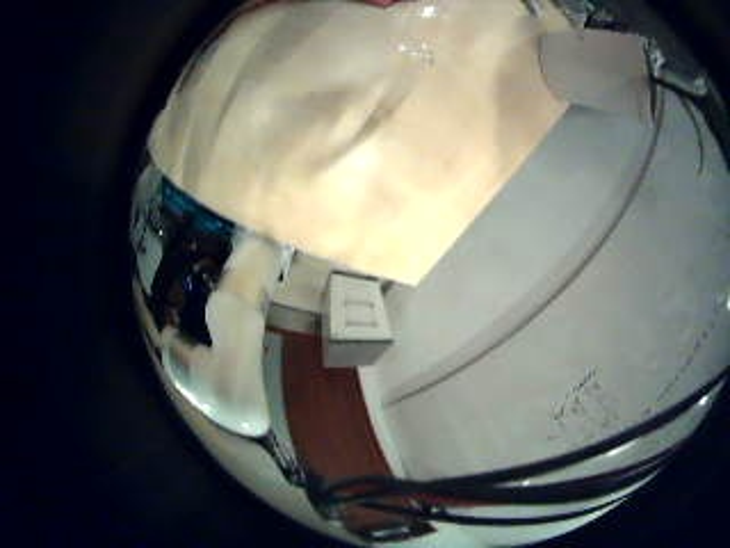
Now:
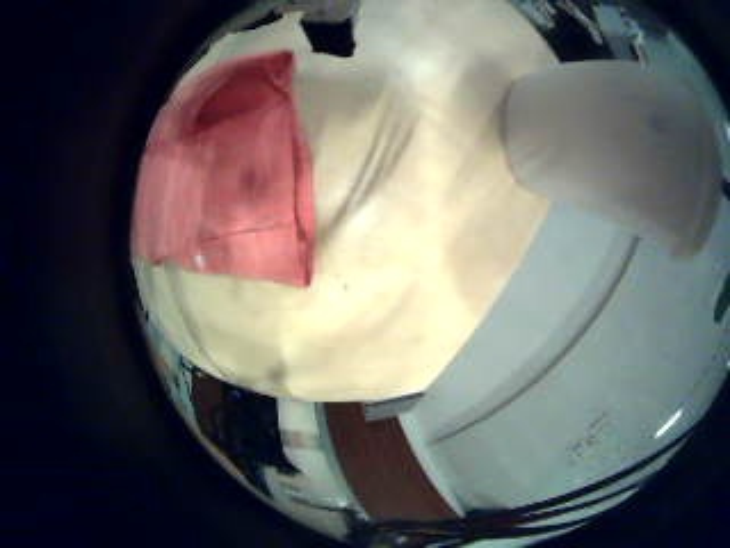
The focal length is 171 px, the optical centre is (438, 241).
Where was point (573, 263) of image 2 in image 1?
[568, 215]
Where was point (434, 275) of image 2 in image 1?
[485, 97]
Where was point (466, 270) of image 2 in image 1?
[504, 112]
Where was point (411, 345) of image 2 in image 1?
[440, 171]
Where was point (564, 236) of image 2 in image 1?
[563, 192]
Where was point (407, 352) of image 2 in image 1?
[431, 180]
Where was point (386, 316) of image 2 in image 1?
[441, 109]
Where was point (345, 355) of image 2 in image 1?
[379, 141]
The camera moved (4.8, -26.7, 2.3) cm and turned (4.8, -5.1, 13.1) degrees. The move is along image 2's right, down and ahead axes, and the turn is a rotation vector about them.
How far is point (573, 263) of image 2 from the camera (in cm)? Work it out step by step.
Same point in image 1: (568, 215)
Lens distortion: too large to triangulate
Estimated depth ≈ 52.9 cm
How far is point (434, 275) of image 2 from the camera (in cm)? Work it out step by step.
Same point in image 1: (485, 97)
Lens distortion: too large to triangulate
Estimated depth ≈ 20.7 cm
